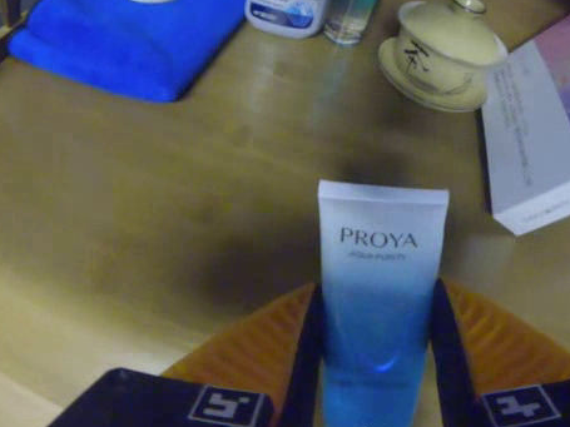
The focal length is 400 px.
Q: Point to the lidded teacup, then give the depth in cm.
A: (445, 48), 19.7 centimeters
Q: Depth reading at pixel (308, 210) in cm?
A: The depth is 19.0 centimeters.
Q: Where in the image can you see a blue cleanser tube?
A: (378, 311)
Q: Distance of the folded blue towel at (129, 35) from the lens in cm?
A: Roughly 20.3 centimeters.
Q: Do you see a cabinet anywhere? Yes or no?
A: no
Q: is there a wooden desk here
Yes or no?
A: yes
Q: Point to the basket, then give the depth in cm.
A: I can't tell, because I don't see any basket.
